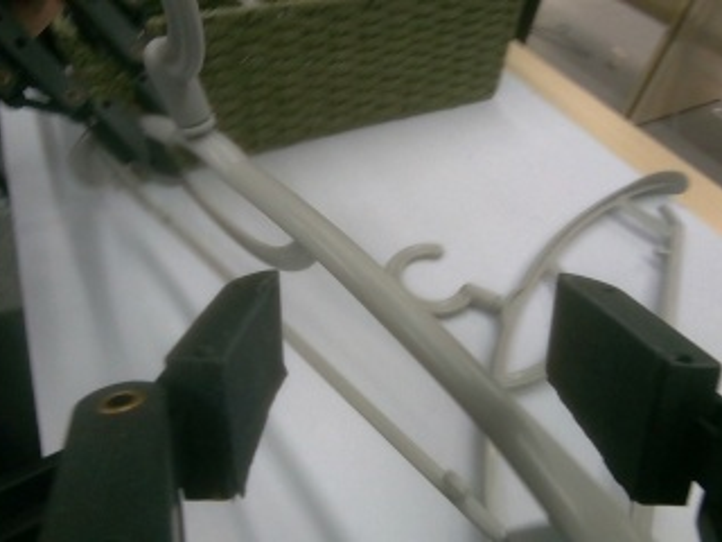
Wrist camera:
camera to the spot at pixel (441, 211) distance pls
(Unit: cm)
Roughly 39.0 centimetres.

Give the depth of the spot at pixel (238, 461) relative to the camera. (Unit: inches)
Roughly 2.8 inches from the viewpoint.

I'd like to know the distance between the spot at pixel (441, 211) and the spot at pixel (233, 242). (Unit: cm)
About 16.2 centimetres apart.

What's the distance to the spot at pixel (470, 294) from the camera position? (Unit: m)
Around 0.327 metres.

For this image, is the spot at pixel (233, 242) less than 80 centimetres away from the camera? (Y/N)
Y

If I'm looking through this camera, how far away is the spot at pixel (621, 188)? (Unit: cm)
About 42.7 centimetres from the camera.

